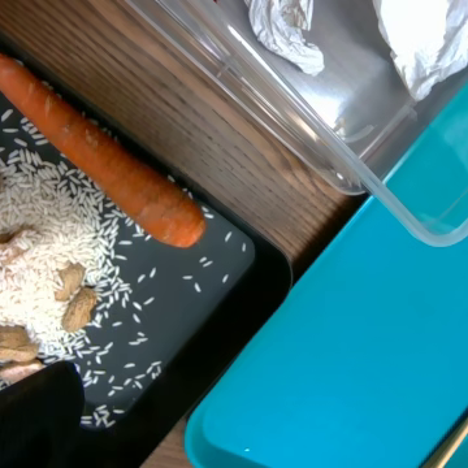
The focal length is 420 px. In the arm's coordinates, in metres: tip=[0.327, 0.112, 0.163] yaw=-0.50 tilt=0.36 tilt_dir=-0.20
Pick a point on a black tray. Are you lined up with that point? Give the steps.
Black tray: pixel (117, 446)
Spot straight below the gripper: (191, 211)
Error right in the image ≈ -0.056 m
Error up in the image ≈ -0.157 m
Image right, in the arm's axes = (cos(yaw), sin(yaw)) = (cos(-0.50), sin(-0.50)) = (0.878, -0.479)
Image up, in the arm's axes = (-sin(yaw), cos(yaw)) = (0.479, 0.878)
Move = error right * image right + error up * image up = -0.056 * (0.878, -0.479) + (-0.157) * (0.479, 0.878) = (-0.124, -0.111) m
Target = tip + move = (0.327, 0.112) + (-0.124, -0.111) = (0.203, 0.001) m
Length of the move = sqrt((-0.124)^2 + (-0.111)^2) = 0.166 m
Lined up (within 0.02 m)? 0.166 >= 0.02, so no
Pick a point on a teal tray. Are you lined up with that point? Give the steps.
Teal tray: pixel (349, 389)
Spot straight below the gripper: (191, 211)
Error right in the image ≈ 0.119 m
Error up in the image ≈ -0.170 m
Image right, in the arm's axes = (cos(yaw), sin(yaw)) = (cos(-0.50), sin(-0.50)) = (0.878, -0.479)
Image up, in the arm's axes = (-sin(yaw), cos(yaw)) = (0.479, 0.878)
Move = error right * image right + error up * image up = 0.119 * (0.878, -0.479) + (-0.170) * (0.479, 0.878) = (0.023, -0.206) m
Target = tip + move = (0.327, 0.112) + (0.023, -0.206) = (0.350, -0.094) m
Length of the move = sqrt(0.023^2 + (-0.206)^2) = 0.207 m
Lined up (within 0.02 m)? 0.207 >= 0.02, so no
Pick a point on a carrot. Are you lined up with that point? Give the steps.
Carrot: pixel (146, 195)
Spot straight below the gripper: (191, 211)
Error right in the image ≈ -0.021 m
Error up in the image ≈ 0.010 m
Image right, in the arm's axes = (cos(yaw), sin(yaw)) = (cos(-0.50), sin(-0.50)) = (0.878, -0.479)
Image up, in the arm's axes = (-sin(yaw), cos(yaw)) = (0.479, 0.878)
Move = error right * image right + error up * image up = -0.021 * (0.878, -0.479) + 0.010 * (0.479, 0.878) = (-0.014, 0.019) m
Target = tip + move = (0.327, 0.112) + (-0.014, 0.019) = (0.313, 0.131) m
Length of the move = sqrt((-0.014)^2 + 0.019^2) = 0.024 m
Lined up (within 0.02 m)? 0.024 >= 0.02, so no
